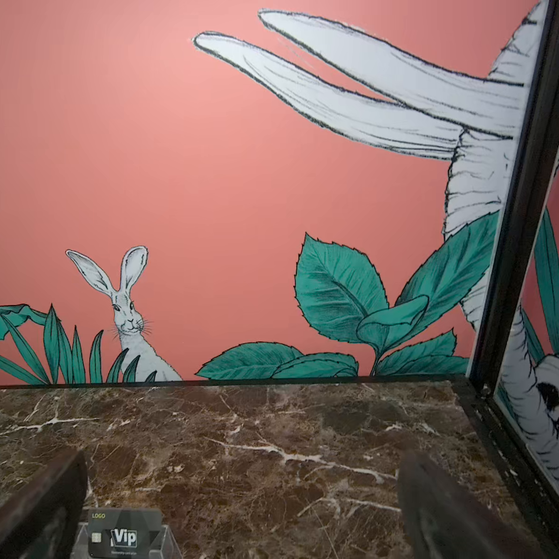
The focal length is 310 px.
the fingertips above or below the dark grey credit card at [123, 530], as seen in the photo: Above.
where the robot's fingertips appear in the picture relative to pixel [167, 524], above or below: Above.
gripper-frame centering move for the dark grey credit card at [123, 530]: Left by 125 mm; down by 278 mm.
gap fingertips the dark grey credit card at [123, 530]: 330 mm.
